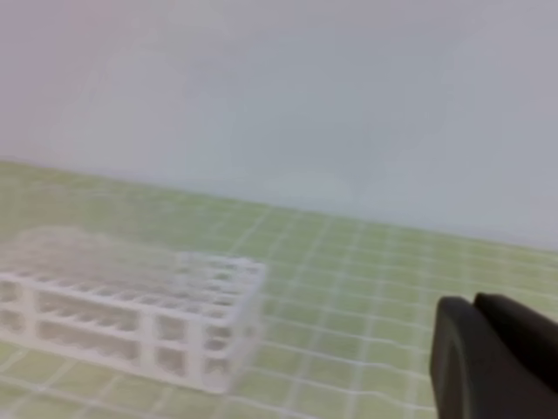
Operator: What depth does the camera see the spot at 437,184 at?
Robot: approximately 73.8cm
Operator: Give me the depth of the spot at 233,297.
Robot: approximately 43.3cm
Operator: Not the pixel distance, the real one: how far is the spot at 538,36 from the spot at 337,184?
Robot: approximately 31.1cm
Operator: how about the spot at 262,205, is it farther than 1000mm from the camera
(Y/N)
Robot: N
